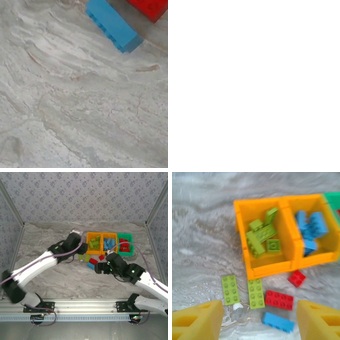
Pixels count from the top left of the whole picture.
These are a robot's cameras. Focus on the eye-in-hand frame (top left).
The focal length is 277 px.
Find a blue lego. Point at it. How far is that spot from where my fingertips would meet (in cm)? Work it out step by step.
Where the fingertips would meet: at (95, 147), depth ~ 9.3 cm
Blue lego: at (112, 22), depth ~ 27.5 cm
Ahead = object depth - fingertip depth = 27.5 - 9.3 = 18.2 cm
Right of the fingertips ~ 1.9 cm
Down from the fingertips ~ -5.6 cm
Distance = sqrt(ahead**2 + right**2 + down**2) = sqrt(18.2**2 + 1.9**2 + (-5.6)**2) = 19.1 cm
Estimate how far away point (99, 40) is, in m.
0.31
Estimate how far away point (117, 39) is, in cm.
27.0
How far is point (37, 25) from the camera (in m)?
0.34
